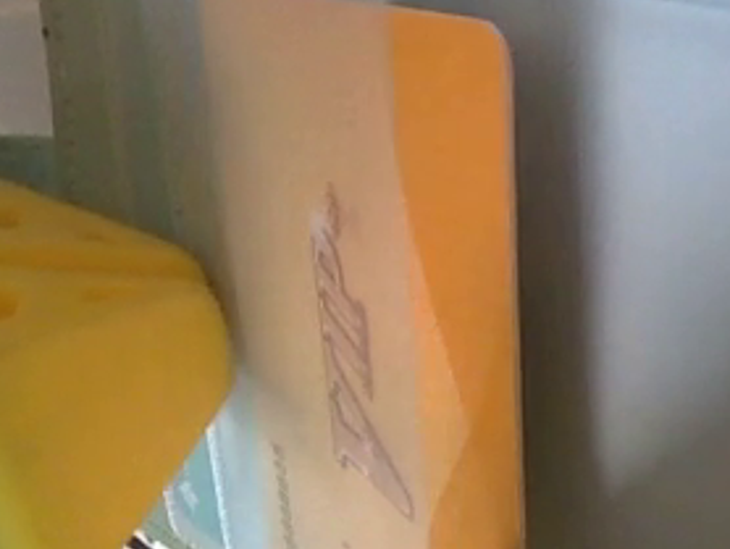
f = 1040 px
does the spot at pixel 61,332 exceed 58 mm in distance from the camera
Yes.
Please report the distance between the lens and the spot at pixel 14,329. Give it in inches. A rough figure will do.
4 in.
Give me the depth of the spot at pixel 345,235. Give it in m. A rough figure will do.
0.11 m.
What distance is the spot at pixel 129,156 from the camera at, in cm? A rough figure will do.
15 cm.
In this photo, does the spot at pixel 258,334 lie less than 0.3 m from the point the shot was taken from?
Yes.
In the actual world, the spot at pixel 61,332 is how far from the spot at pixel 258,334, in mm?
27 mm.
